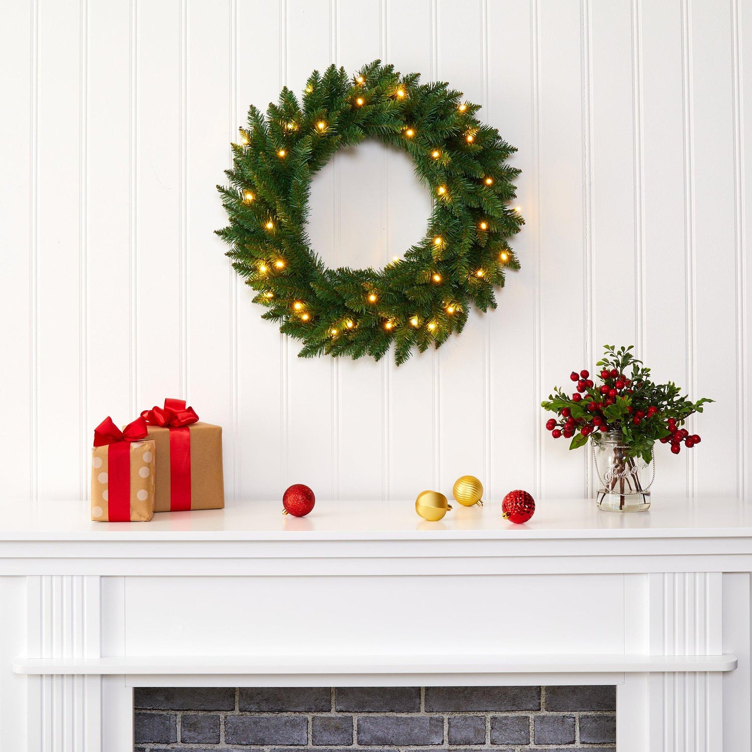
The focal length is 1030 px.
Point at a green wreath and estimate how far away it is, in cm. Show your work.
Location: (425, 265)
Opposite edges: (226, 171), (517, 263)
Size in the image = √((517 - 226)² + (263 - 171)²) = 305 px
Actual size ≈ 60.5 cm
Depth = focal length · actual size / size in the image = 1030 · 60.5 / 305 = 204.3 cm
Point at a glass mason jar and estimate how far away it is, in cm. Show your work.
Location: (621, 475)
Opposite edges: (604, 433), (636, 511)
Size in the image = √((636 - 604)² + (511 - 433)²) = 84 px
Actual size ≈ 16.0 cm
Depth = focal length · actual size / size in the image = 1030 · 16.0 / 84 = 196.2 cm
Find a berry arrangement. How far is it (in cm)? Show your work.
Location: (623, 407)
Opposite edges: (544, 401), (702, 411)
Size in the image = √((702 - 544)² + (411 - 401)²) = 158 px
Actual size ≈ 29.5 cm
Depth = focal length · actual size / size in the image = 1030 · 29.5 / 158 = 192.3 cm
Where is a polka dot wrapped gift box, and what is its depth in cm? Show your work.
Location: (123, 473)
Opposite edges: (111, 418), (123, 521)
Size in the image = √((123 - 111)² + (521 - 418)²) = 104 px
Actual size ≈ 18.6 cm
Depth = focal length · actual size / size in the image = 1030 · 18.6 / 104 = 184.2 cm
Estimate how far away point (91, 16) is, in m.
2.09
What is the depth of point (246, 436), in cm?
209.4
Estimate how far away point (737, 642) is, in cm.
180.3
